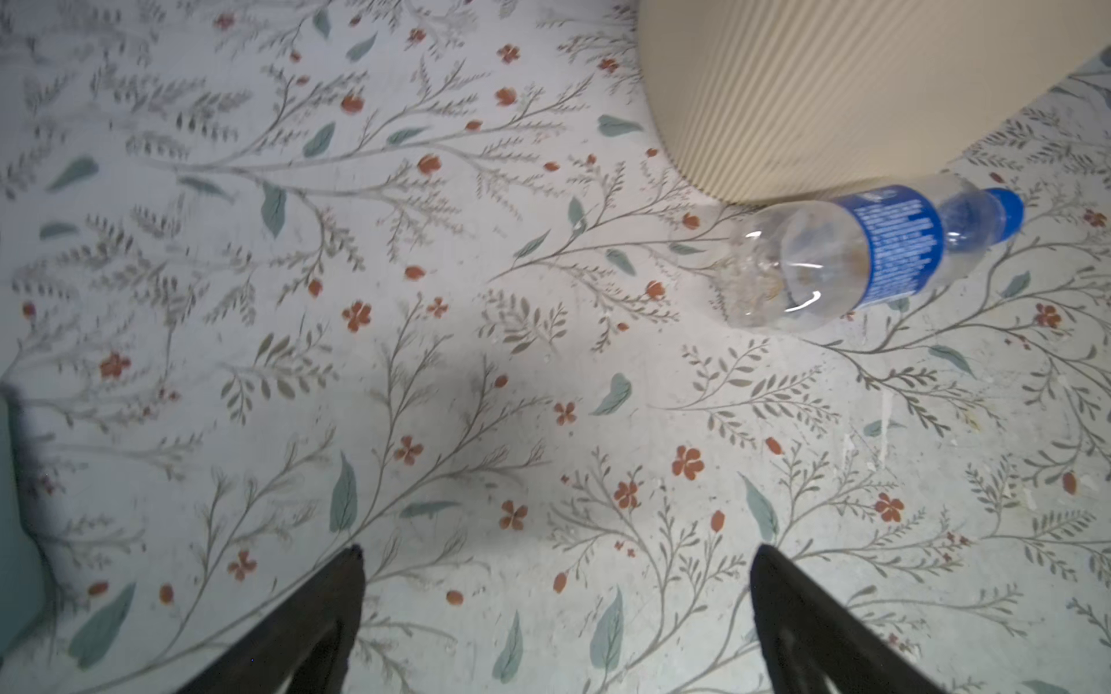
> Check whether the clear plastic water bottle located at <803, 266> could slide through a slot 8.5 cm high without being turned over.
Yep
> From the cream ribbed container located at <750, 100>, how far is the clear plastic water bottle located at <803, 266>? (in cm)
It comes to 8.1 cm.
